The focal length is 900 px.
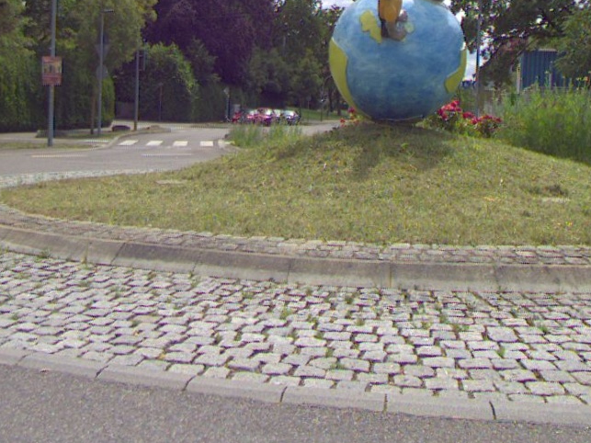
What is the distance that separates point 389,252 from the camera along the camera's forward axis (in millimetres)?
7116

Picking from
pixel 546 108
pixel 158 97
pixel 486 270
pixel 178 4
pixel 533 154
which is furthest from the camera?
pixel 178 4

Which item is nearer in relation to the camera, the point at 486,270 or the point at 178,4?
the point at 486,270

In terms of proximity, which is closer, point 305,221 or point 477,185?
point 305,221

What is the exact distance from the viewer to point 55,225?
27.1 feet

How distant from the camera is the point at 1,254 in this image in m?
7.66

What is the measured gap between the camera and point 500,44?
47310mm

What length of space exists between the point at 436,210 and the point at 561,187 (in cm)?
221

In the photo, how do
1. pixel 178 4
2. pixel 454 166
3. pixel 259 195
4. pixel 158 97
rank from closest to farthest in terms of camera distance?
pixel 259 195 < pixel 454 166 < pixel 158 97 < pixel 178 4

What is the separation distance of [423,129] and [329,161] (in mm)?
2003

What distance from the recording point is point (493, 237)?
7.68 m

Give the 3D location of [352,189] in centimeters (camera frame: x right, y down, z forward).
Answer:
(57, -33, 944)

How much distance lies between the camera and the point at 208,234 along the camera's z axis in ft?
25.2

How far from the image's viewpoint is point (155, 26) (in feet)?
233

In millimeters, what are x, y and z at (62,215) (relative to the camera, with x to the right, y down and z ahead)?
(-2324, -48, 8869)

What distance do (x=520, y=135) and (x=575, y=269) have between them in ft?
22.8

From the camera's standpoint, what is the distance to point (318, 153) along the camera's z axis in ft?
35.4

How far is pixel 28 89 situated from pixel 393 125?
31.9 m

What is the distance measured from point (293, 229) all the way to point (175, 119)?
56.6 meters

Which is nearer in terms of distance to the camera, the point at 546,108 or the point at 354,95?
the point at 354,95

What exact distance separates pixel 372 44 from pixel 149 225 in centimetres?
485

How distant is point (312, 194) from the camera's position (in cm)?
942

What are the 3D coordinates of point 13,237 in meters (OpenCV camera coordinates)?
(-2.60, 0.15, 8.19)
